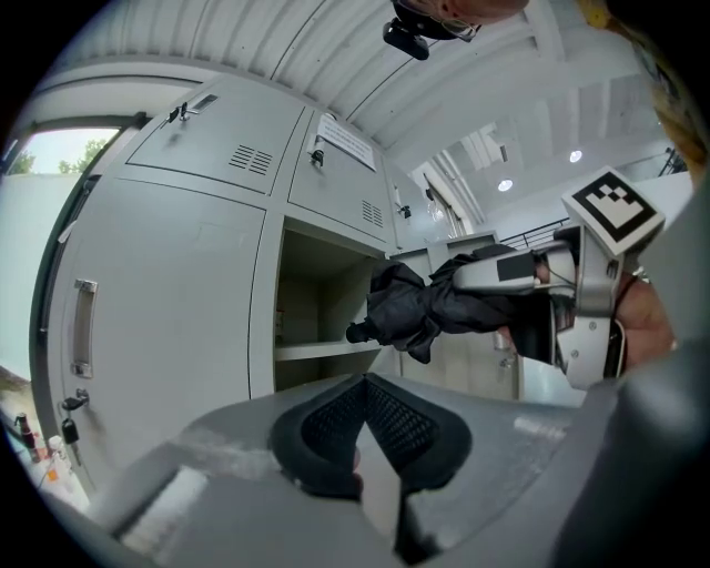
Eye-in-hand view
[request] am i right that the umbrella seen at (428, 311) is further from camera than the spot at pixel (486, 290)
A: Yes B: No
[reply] A: Yes
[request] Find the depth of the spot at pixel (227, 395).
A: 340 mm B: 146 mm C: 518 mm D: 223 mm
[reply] B: 146 mm
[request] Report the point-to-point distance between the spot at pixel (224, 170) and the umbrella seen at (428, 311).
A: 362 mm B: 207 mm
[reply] A: 362 mm
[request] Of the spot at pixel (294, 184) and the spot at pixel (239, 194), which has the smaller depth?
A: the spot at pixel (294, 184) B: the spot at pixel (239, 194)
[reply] B: the spot at pixel (239, 194)
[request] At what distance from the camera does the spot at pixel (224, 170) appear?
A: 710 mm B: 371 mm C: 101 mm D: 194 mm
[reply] D: 194 mm
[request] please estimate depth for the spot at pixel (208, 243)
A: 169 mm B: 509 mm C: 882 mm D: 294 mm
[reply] A: 169 mm
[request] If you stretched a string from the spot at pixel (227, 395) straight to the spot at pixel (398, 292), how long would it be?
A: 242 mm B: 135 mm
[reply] A: 242 mm
